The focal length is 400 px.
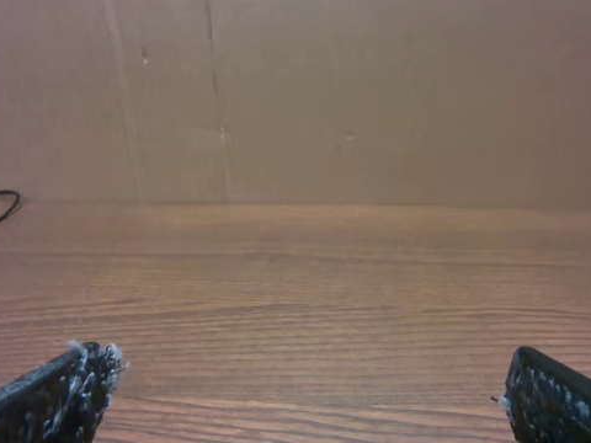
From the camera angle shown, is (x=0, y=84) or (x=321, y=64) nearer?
(x=321, y=64)

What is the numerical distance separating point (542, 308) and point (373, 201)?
297mm

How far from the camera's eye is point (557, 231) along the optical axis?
20.71 inches

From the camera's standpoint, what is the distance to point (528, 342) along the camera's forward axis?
346 millimetres

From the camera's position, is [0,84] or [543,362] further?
[0,84]

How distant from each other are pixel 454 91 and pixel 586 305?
0.319 meters

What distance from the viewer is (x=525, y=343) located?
34.5 cm

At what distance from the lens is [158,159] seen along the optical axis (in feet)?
2.090

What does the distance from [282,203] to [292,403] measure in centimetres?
38.0

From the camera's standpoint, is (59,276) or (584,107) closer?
(59,276)

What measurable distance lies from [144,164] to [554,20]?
0.614m

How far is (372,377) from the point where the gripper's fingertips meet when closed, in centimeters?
25.1

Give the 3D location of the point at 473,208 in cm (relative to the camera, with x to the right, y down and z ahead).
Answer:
(27.4, -2.0, 60.1)

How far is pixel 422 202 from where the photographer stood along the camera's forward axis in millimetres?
621

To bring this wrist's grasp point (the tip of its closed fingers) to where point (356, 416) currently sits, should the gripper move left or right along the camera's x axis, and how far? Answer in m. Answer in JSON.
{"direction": "right", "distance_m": 0.040}

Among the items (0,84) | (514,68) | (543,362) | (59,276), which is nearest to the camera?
(543,362)

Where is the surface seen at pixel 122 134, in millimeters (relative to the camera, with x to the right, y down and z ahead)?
(-265, -134, 626)

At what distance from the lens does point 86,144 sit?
63.8 cm

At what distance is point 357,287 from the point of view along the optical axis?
432 mm

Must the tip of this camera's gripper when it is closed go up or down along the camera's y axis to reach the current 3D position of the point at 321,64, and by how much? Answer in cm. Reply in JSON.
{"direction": "up", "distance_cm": 25.2}

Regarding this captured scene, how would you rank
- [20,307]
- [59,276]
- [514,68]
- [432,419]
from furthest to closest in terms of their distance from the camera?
[514,68] → [59,276] → [20,307] → [432,419]

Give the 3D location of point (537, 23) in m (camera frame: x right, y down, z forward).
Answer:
(0.314, -0.256, 0.497)

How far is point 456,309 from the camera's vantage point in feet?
1.287

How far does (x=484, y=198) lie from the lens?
609 mm

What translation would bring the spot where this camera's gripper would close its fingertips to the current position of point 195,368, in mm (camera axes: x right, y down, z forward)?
(-88, 89, 244)

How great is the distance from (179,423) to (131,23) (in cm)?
51.2
